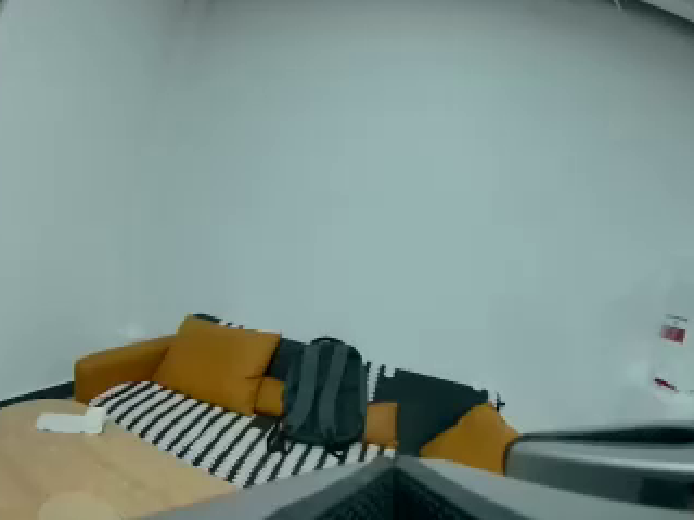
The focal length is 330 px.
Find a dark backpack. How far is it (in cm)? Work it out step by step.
Pixel: (324, 393)
Opposite edges: (285, 394), (365, 394)
Apparent size = 365 − 285 = 80 px
Actual size ≈ 31.8 cm
Depth = focal length × actual size ÷ apparent size = 330 × 31.8 ÷ 80 = 131.2 cm
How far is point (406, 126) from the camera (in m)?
1.393
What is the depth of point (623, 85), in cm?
119.2
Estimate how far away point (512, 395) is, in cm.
134.7
